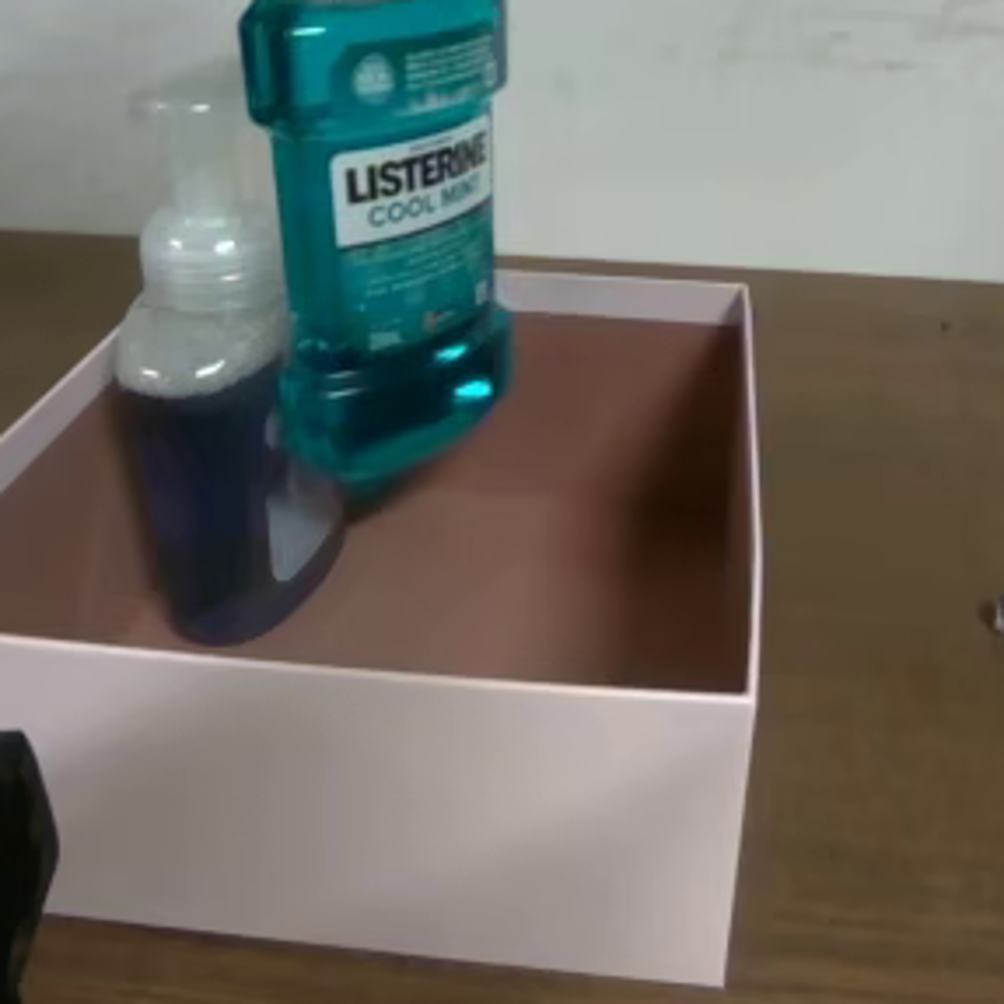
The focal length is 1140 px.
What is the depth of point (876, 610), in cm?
37.9
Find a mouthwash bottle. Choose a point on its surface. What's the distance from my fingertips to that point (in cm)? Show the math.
Where the fingertips would meet: pixel (592, 794), depth ≈ 9.5 cm
Mouthwash bottle: pixel (376, 33), depth ≈ 26.5 cm
Ahead = object depth − fingertip depth = 26.5 − 9.5 = 17.0 cm
Right of the fingertips ≈ -5.1 cm
Down from the fingertips ≈ -11.5 cm
Distance = √(ahead² + right² + down²) = √(17.0² + (-5.1)² + (-11.5)²) = 21.1 cm
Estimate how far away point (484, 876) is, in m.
0.244
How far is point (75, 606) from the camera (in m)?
0.324
